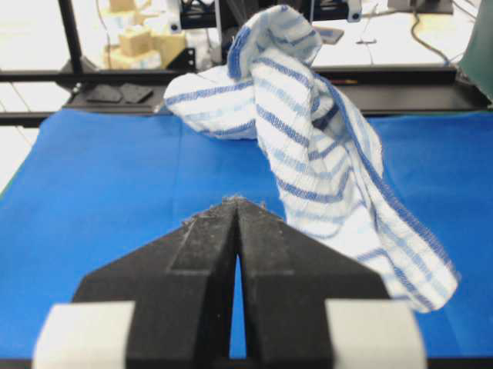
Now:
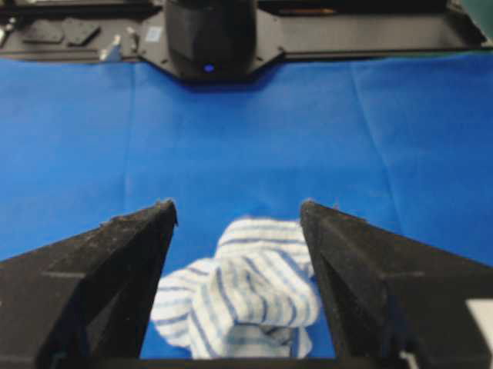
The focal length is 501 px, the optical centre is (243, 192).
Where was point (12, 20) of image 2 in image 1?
[78, 85]
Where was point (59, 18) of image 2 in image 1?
[119, 84]
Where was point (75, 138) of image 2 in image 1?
[131, 170]
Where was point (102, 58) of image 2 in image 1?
[155, 111]
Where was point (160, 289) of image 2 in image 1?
hidden
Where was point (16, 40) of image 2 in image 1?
[81, 99]
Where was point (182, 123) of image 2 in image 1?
[224, 161]
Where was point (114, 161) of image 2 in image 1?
[164, 187]
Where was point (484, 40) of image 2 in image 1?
[490, 103]
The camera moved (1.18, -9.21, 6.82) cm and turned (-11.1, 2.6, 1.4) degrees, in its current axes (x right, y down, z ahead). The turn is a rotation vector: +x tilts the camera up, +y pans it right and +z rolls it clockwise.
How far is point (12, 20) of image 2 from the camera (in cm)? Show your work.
In image 1: (78, 85)
Lens distortion: small
Corrected for the turn = (78, 85) rotated by (11.1, -2.6, -1.4) degrees = (37, -20)
Disparity in y = -20 - 20 = -40 px
Pixels from centre = -20 - 192 = -212 px
Depth = (focal length * move down - pixels from centre * move ahead) / disparity = (501 * (-9.21) - (-212) * 6.82) / (-40) = (-4614.21 - (-1445.84)) / (-40) = -3168.37 / (-40) = 79.2 cm
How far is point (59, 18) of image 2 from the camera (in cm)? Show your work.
In image 1: (119, 84)
Lens distortion: small
Corrected for the turn = (119, 84) rotated by (11.1, -2.6, -1.4) degrees = (82, -22)
Disparity in y = -22 - 18 = -40 px
Pixels from centre = -22 - 192 = -214 px
Depth = (focal length * move down - pixels from centre * move ahead) / disparity = (501 * (-9.21) - (-214) * 6.82) / (-40) = (-4614.21 - (-1459.48)) / (-40) = -3154.73 / (-40) = 78.9 cm
